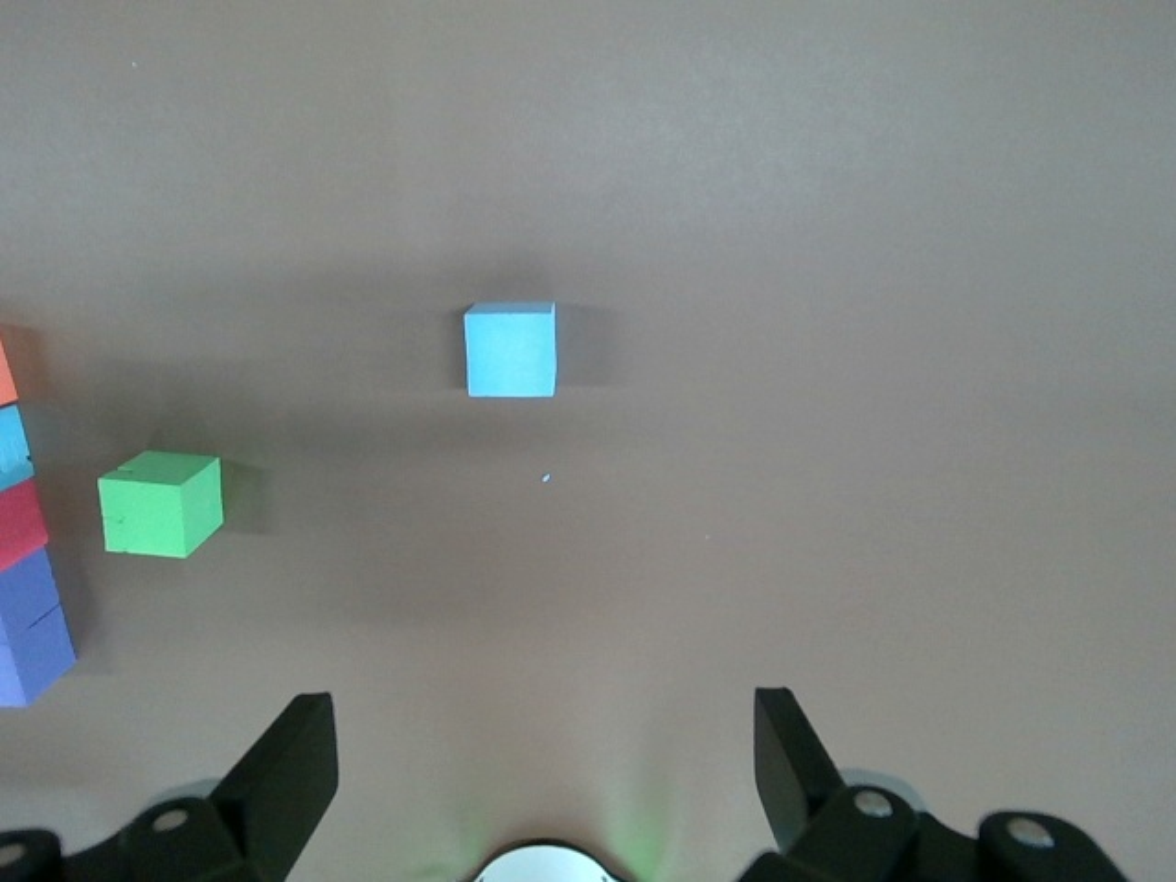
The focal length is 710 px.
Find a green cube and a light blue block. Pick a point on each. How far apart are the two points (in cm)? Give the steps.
Green cube: pixel (160, 497), depth ~ 52.0 cm
Light blue block: pixel (13, 445), depth ~ 55.8 cm
Offset across the image ~ 14.5 cm
Depth offset = 55.8 - 52.0 = 3.8 cm
Total distance = sqrt(offset across the image**2 + depth offset**2) = sqrt(14.5**2 + 3.8**2) = 15.0 cm
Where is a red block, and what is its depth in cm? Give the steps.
Pixel: (22, 522)
Edges: (23, 482), (23, 557)
Size in pixels = 557 - 482 = 75 px
Physical size ~ 6.2 cm
Distance = focal length * physical size / size in pixels = 710 * 6.2 / 75 = 58.7 cm
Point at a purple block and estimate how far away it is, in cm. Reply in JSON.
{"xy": [26, 583], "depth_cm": 57.8}
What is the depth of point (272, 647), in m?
0.635
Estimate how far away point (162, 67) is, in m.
0.483
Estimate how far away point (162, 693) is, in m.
0.649
